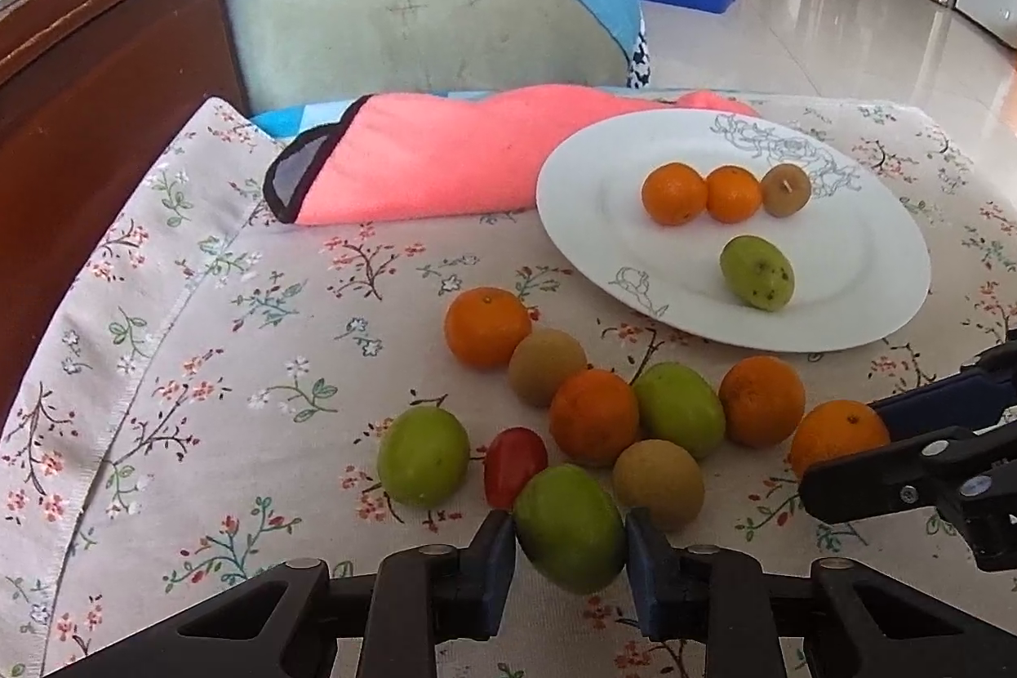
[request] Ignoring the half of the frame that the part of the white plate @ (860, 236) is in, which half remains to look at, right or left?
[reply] Left
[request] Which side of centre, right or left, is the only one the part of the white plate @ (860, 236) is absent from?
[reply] Left
